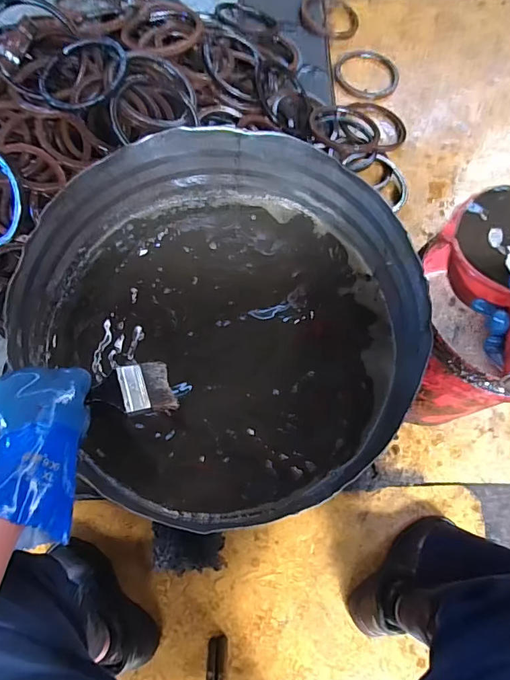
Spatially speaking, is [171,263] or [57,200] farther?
[171,263]

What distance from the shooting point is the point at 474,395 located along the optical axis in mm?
690

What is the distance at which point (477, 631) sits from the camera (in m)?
0.430

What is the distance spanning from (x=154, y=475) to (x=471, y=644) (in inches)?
16.58

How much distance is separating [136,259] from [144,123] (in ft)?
1.408

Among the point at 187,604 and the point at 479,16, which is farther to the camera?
the point at 479,16

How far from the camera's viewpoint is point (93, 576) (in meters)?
0.745

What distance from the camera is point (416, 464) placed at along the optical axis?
0.880 meters

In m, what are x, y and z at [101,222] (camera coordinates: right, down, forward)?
(-0.257, -0.195, 0.713)

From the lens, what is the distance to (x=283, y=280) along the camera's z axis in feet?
2.398

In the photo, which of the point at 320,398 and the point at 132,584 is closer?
the point at 320,398

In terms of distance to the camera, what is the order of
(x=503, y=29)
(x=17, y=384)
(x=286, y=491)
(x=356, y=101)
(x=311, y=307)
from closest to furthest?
(x=17, y=384) → (x=286, y=491) → (x=311, y=307) → (x=356, y=101) → (x=503, y=29)

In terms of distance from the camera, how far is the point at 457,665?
0.421 meters

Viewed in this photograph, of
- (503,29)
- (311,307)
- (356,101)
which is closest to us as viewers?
(311,307)

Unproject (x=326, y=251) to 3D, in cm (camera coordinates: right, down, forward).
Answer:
(12.5, -15.4, 75.5)

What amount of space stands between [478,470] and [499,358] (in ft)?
1.715

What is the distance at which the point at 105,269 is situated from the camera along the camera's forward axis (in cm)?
71.4

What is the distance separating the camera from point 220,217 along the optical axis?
76.8 cm

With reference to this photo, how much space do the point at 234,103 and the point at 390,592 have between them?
44.93 inches

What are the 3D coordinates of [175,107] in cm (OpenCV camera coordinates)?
(-18.6, -53.4, 101.0)

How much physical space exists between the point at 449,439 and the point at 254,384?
51.0cm

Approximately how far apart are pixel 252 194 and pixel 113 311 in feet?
1.085

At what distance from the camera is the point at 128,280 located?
71.3 cm
